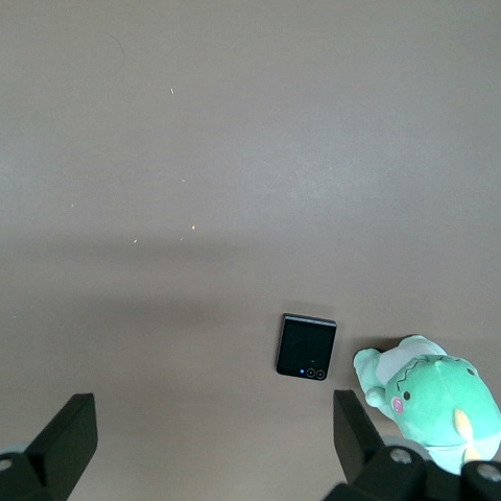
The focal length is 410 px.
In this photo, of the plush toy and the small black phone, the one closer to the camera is the plush toy.
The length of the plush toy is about 15.7 cm.
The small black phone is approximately 7.0 cm in width.
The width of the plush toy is 9.6 cm.
